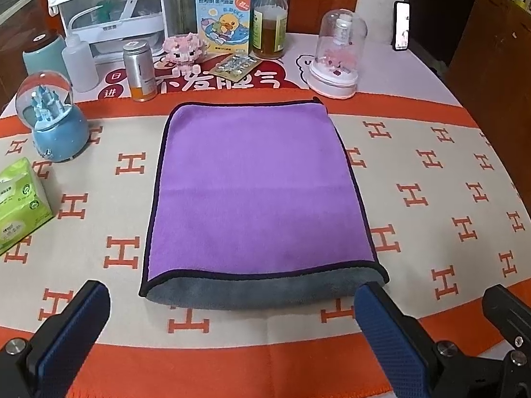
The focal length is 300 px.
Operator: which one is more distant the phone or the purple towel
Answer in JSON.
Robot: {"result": "phone"}
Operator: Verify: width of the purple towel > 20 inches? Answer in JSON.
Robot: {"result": false}
